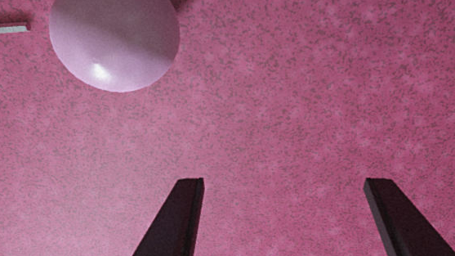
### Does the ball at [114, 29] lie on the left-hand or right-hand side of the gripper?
left

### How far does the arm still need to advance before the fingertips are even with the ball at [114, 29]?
~0.009 metres

